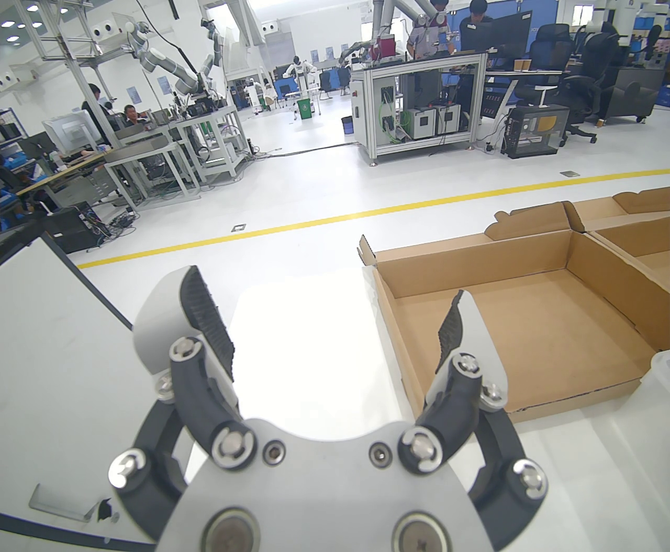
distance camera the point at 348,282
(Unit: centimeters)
around 45.6 centimeters

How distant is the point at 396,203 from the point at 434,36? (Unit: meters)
around 2.151 meters

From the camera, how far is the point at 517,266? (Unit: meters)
around 0.388 meters

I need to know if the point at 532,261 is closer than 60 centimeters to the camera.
yep

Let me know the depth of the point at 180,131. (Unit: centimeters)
around 309.6 centimeters

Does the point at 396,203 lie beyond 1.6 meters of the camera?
yep

